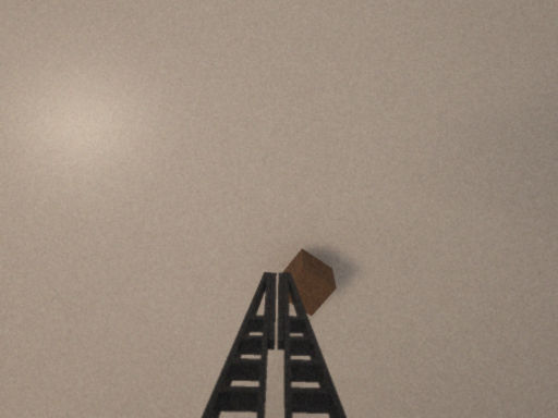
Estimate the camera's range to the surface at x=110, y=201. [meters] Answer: around 0.292 metres
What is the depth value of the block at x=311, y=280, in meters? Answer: around 0.275 metres
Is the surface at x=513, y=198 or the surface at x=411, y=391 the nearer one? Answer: the surface at x=513, y=198
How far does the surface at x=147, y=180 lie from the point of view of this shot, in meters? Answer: around 0.285 metres
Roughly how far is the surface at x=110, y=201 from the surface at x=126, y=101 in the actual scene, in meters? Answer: around 0.082 metres
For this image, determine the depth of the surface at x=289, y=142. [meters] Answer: around 0.271 metres
